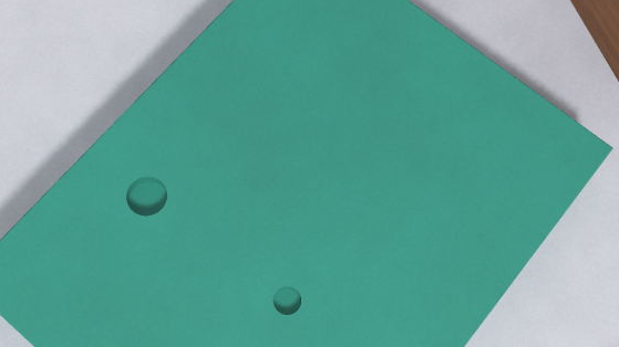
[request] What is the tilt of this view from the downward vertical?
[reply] 18°
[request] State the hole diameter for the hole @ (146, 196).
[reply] 12 millimeters
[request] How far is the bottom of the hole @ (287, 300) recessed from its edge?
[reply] 4 millimeters
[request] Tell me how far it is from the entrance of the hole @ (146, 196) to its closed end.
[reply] 5 millimeters
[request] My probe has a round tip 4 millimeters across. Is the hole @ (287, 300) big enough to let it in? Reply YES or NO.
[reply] YES
